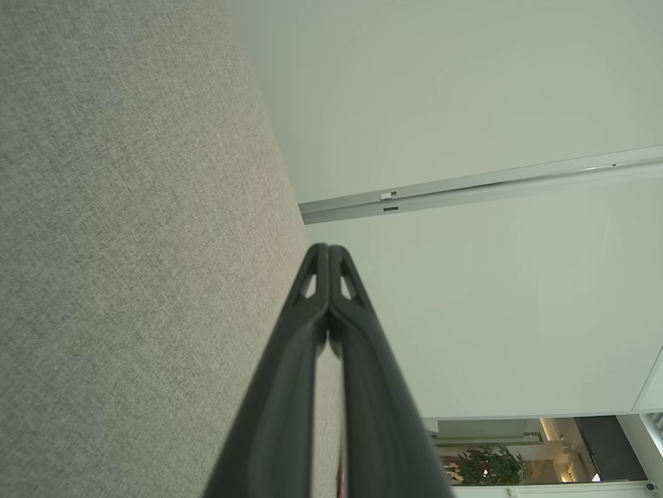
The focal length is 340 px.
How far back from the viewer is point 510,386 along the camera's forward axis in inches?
42.92

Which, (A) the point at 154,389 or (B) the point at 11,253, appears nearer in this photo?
(B) the point at 11,253

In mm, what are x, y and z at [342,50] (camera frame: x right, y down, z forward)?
(18, -344, 577)

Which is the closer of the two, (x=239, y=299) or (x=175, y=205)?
(x=175, y=205)

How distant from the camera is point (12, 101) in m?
0.117

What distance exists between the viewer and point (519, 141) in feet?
2.148

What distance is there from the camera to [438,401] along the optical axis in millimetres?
1157

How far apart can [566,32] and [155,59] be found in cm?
64.7

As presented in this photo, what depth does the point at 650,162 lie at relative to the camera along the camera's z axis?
2.182 feet

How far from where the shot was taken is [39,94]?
0.418 ft

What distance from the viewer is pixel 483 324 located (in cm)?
94.3

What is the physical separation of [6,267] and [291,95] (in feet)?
1.947

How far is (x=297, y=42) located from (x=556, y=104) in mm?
476

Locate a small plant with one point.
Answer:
(485, 467)

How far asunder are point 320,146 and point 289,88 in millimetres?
124

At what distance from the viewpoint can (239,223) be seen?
27.8 centimetres

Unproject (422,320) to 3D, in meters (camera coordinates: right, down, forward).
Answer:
(0.246, 0.197, 0.949)

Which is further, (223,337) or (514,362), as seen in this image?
(514,362)
